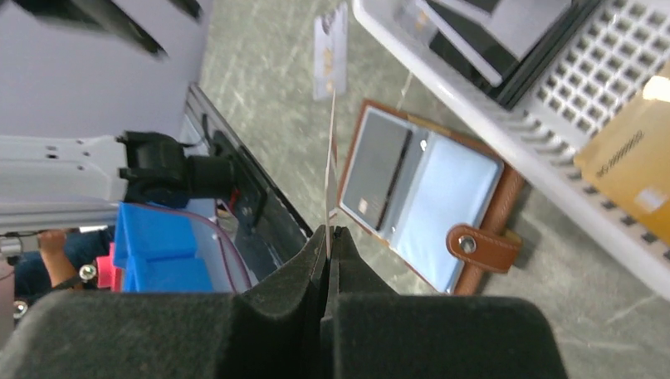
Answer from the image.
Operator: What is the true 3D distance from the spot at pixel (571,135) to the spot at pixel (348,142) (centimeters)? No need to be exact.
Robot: Approximately 19 cm.
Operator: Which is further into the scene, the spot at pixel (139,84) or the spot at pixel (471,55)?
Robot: The spot at pixel (139,84) is further.
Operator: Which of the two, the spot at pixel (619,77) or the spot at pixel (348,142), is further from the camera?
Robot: The spot at pixel (348,142) is further.
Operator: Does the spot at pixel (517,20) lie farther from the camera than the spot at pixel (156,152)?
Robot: Nope
